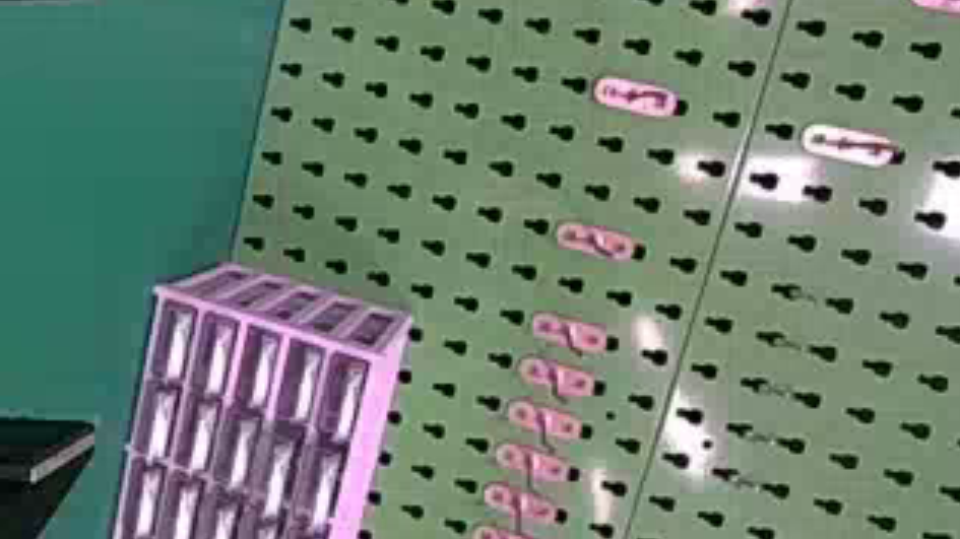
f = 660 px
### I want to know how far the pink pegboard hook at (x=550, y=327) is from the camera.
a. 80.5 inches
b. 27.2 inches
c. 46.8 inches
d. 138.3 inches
b. 27.2 inches

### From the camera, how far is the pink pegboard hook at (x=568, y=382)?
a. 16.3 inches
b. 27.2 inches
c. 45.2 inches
b. 27.2 inches

